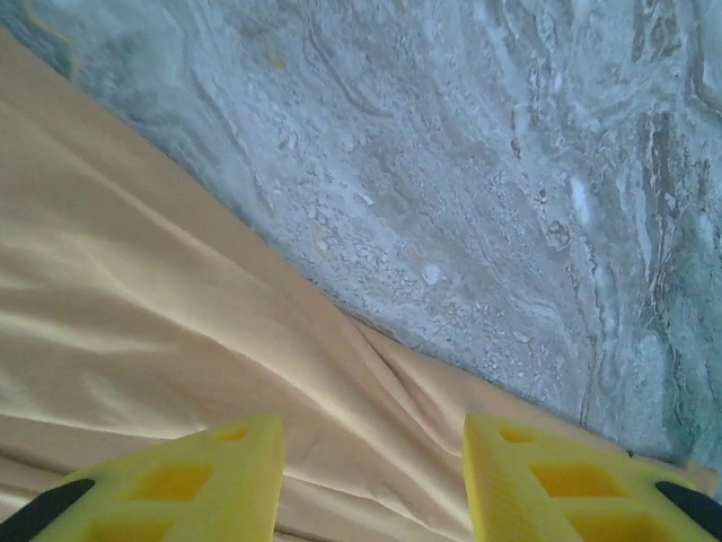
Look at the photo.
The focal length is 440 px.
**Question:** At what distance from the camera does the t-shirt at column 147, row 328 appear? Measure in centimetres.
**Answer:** 16.6

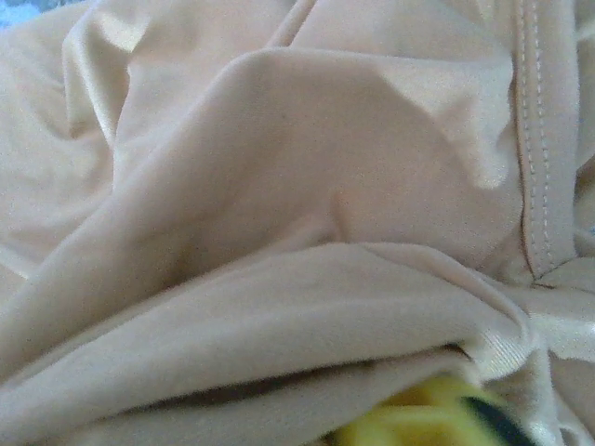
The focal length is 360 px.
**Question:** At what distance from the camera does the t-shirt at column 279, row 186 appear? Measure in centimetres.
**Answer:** 10.4

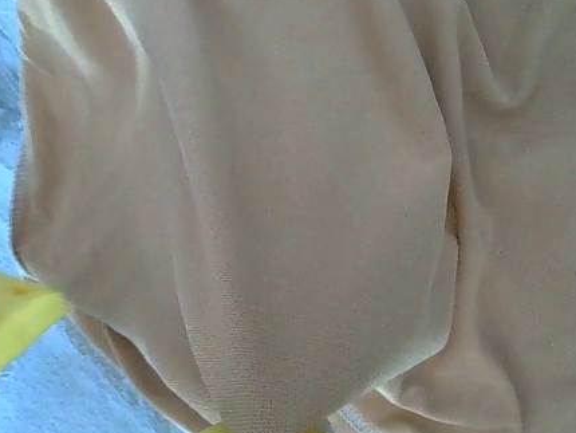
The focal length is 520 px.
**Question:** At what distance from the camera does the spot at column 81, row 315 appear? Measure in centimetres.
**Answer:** 27.3

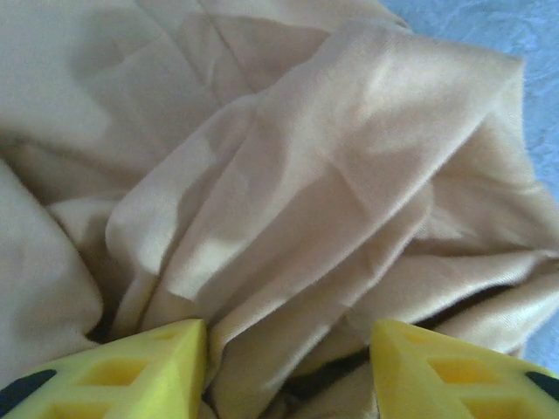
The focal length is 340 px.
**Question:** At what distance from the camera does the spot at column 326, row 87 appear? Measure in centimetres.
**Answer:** 7.0

